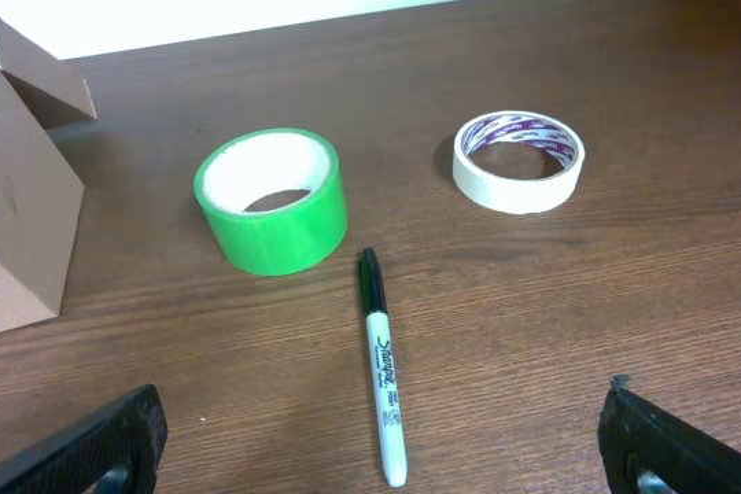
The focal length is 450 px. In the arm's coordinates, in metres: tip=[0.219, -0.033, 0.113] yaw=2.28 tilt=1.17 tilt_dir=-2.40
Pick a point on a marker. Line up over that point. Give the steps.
Marker: pixel (380, 357)
Where the gripper would land: below the picture
Gap right in the picture ≈ -0.010 m
Gap up in the picture ≈ 0.074 m
Picture right, in the arm's axes = (cos(yaw), sin(yaw)) = (cos(2.28), sin(2.28)) = (-0.651, 0.759)
Picture up, in the arm's axes = (-sin(yaw), cos(yaw)) = (-0.759, -0.651)
Move = gap right * picture right + gap up * picture up = -0.010 * (-0.651, 0.759) + 0.074 * (-0.759, -0.651) = (-0.050, -0.056) m
New position = tip + move = (0.219, -0.033) + (-0.050, -0.056) = (0.169, -0.089) m
Distance to move = sqrt((-0.050)^2 + (-0.056)^2) = 0.075 m
Lined up already (within 0.02 m)? 0.075 >= 0.02, so no
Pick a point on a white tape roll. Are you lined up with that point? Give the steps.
White tape roll: pixel (518, 185)
Where the gripper would land: below the picture
Gap right in the picture ≈ 0.080 m
Gap up in the picture ≈ 0.191 m
Picture right, in the arm's axes = (cos(yaw), sin(yaw)) = (cos(2.28), sin(2.28)) = (-0.651, 0.759)
Picture up, in the arm's axes = (-sin(yaw), cos(yaw)) = (-0.759, -0.651)
Move = gap right * picture right + gap up * picture up = 0.080 * (-0.651, 0.759) + 0.191 * (-0.759, -0.651) = (-0.197, -0.064) m
New position = tip + move = (0.219, -0.033) + (-0.197, -0.064) = (0.022, -0.097) m
Distance to move = sqrt((-0.197)^2 + (-0.064)^2) = 0.207 m
Lined up (within 0.02 m)? 0.207 >= 0.02, so no
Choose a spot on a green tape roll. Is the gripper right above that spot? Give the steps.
Green tape roll: pixel (277, 227)
Where the gripper would land: below the picture
Gap right in the picture ≈ -0.067 m
Gap up in the picture ≈ 0.140 m
Picture right, in the arm's axes = (cos(yaw), sin(yaw)) = (cos(2.28), sin(2.28)) = (-0.651, 0.759)
Picture up, in the arm's axes = (-sin(yaw), cos(yaw)) = (-0.759, -0.651)
Move = gap right * picture right + gap up * picture up = -0.067 * (-0.651, 0.759) + 0.140 * (-0.759, -0.651) = (-0.063, -0.142) m
New position = tip + move = (0.219, -0.033) + (-0.063, -0.142) = (0.156, -0.175) m
Distance to move = sqrt((-0.063)^2 + (-0.142)^2) = 0.155 m
Lined up (within 0.02 m)? 0.155 >= 0.02, so no
